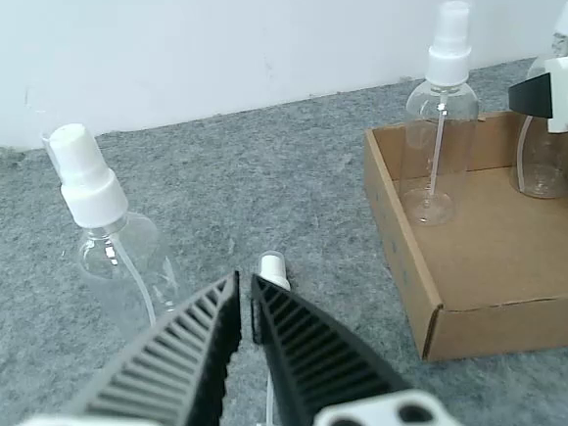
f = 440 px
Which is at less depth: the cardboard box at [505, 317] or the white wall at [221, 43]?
the cardboard box

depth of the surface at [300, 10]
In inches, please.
~20.7 inches

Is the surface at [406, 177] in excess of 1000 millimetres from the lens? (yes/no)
no

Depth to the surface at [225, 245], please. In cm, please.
~42.1 centimetres

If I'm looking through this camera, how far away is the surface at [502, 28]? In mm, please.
~568 millimetres

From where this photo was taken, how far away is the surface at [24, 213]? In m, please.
~0.471 metres

